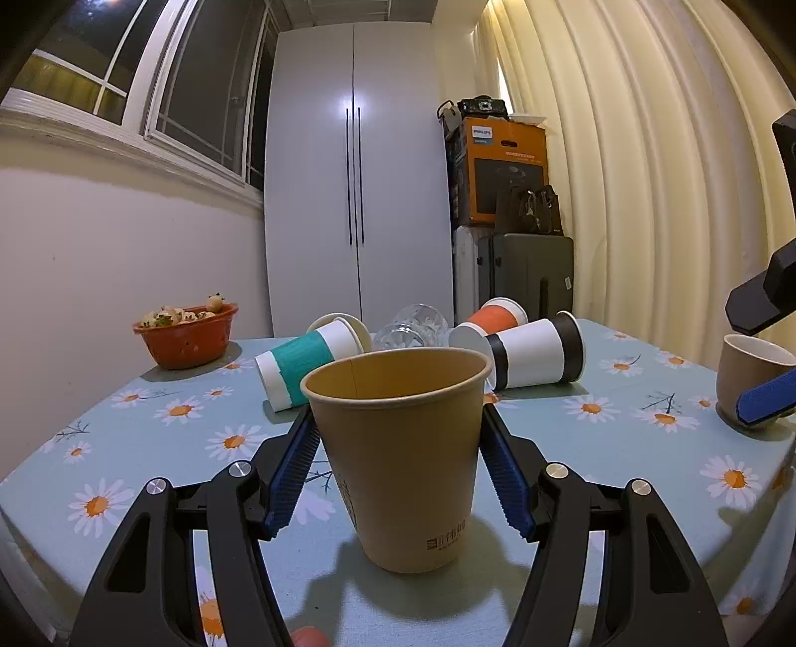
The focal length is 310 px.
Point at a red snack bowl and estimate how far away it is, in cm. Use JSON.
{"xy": [192, 344], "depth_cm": 35.7}
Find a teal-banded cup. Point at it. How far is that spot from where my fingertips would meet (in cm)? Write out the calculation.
Where the fingertips would meet: at (398, 413), depth ≈ 13.1 cm
Teal-banded cup: at (283, 367), depth ≈ 24.6 cm
Ahead = object depth - fingertip depth = 24.6 - 13.1 = 11.5 cm
Right of the fingertips ≈ -9.7 cm
Down from the fingertips ≈ -0.6 cm
Distance = √(ahead² + right² + down²) = √(11.5² + (-9.7)² + (-0.6)²) = 15.1 cm
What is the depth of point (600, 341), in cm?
41.5
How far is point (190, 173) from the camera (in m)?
0.752
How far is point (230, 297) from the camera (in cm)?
117.8
